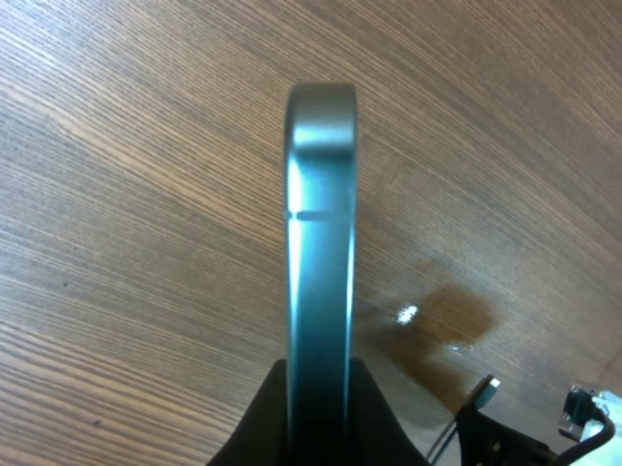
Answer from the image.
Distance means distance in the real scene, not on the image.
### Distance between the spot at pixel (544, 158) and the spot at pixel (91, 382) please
0.377m.

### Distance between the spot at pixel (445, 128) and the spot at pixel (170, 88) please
0.188m.

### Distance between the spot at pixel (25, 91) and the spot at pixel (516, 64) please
0.320m.

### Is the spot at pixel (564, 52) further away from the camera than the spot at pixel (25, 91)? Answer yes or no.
Yes.

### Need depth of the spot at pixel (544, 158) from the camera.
0.329m.

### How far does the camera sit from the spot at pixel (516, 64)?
0.302m.

